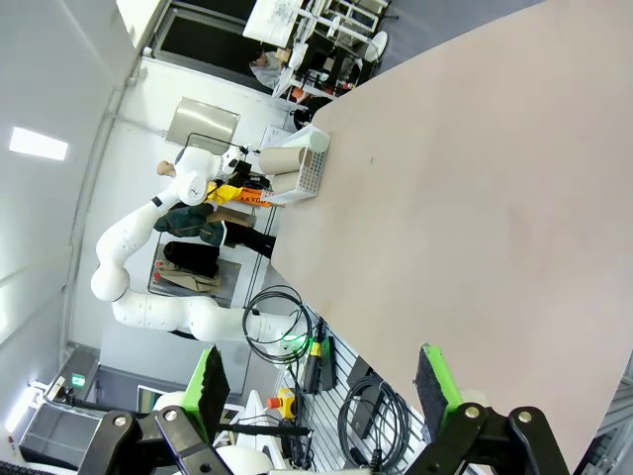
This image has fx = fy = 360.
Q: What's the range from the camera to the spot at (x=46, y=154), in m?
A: 2.29
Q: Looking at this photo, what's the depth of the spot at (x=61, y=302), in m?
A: 3.48
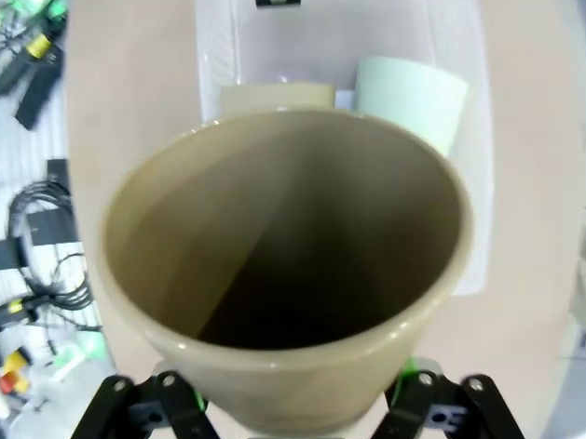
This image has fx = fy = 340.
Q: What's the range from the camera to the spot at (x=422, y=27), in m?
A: 0.27
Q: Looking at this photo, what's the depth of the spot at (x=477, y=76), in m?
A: 0.28
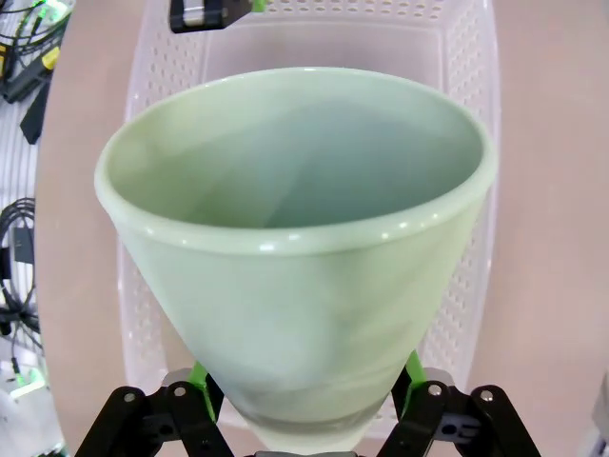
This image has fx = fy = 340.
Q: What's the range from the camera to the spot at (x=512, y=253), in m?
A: 0.23
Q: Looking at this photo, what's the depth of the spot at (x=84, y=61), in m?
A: 0.27
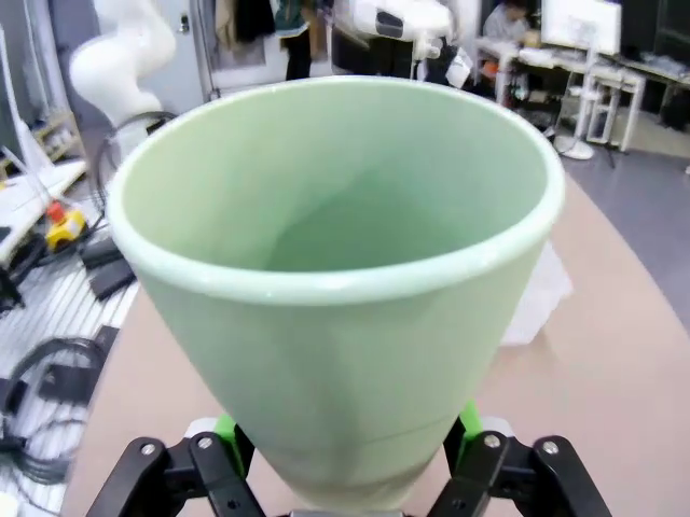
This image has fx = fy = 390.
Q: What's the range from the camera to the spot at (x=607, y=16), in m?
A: 1.84
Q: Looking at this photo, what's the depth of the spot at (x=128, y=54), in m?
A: 0.56
